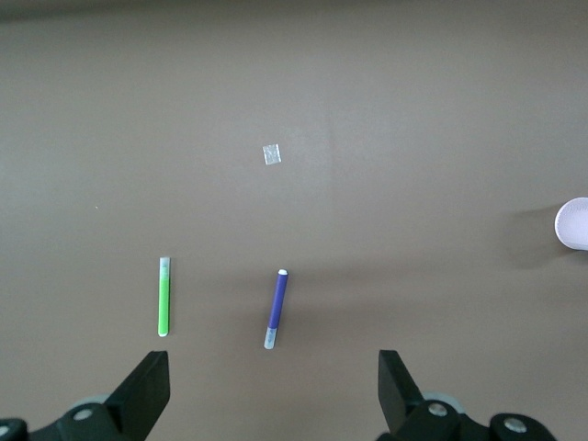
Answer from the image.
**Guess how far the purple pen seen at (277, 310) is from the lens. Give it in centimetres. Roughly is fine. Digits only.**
58

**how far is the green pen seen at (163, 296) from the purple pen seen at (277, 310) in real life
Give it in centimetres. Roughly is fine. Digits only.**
19

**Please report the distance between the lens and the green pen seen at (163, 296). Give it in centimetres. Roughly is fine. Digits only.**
59

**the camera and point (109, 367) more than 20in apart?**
yes

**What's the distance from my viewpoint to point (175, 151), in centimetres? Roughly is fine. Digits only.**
57

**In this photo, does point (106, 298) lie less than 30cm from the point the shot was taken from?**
no

